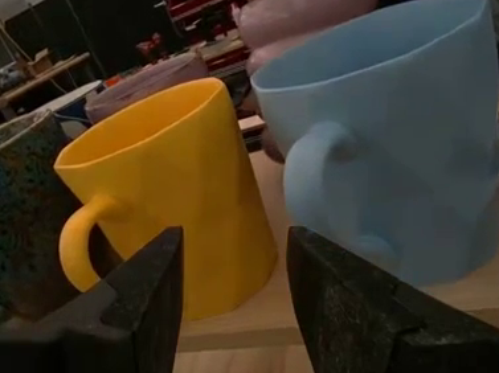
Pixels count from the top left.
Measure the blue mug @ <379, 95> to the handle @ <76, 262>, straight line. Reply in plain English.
Best guess: 127 millimeters.
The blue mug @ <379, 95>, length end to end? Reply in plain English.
Around 126 millimeters, longest side.
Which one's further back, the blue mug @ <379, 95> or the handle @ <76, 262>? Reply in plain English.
That's the handle.
